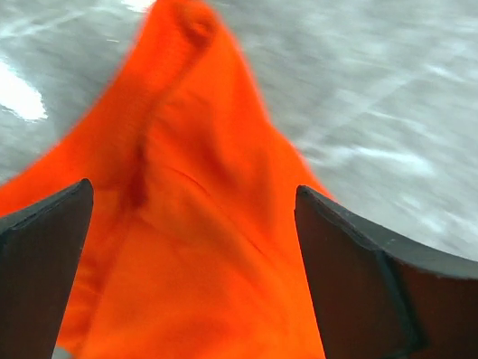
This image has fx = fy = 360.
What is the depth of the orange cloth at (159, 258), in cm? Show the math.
Actual span ≈ 20.1 cm
Opposite edges: (66, 348), (285, 139)
Span in pixels = √((285 − 66)² + (348 − 139)²) = 303 px
Depth = focal length × actual span ÷ span in pixels = 360 × 20.1 ÷ 303 = 23.9 cm
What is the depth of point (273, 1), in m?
0.213
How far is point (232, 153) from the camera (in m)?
0.225
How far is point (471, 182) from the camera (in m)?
0.314
